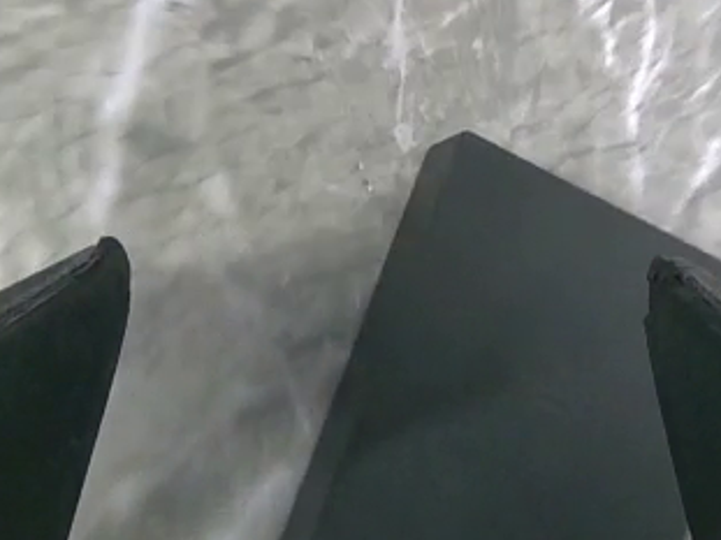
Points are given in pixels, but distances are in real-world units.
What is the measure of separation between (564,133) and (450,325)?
79 mm

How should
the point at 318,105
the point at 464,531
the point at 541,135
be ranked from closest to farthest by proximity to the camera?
the point at 464,531 → the point at 318,105 → the point at 541,135

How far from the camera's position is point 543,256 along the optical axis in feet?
0.758

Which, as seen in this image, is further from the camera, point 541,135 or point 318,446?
point 541,135

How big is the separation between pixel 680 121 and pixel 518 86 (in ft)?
0.191

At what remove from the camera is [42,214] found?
220mm

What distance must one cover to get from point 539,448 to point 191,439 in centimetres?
8.5

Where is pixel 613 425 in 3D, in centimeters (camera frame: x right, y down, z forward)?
(6.5, 4.0, 23.5)

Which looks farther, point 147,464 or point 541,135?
point 541,135

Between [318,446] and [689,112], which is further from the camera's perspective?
[689,112]

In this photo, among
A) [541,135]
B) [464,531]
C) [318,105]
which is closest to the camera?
[464,531]

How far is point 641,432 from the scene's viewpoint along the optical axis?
238mm

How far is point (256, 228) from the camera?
235mm

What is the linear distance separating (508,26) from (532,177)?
0.057 m

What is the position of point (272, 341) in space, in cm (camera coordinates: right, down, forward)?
(-2.2, 1.8, 23.5)

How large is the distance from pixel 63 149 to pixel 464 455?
0.121m

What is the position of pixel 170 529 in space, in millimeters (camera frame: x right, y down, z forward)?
(-44, 61, 225)

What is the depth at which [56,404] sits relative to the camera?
0.127m

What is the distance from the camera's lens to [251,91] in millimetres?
237

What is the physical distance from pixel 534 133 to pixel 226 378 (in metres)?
0.112

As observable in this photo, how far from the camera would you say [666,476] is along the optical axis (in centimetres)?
23.9

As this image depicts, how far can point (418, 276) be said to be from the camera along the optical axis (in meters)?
0.221

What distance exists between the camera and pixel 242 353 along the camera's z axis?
9.16 inches
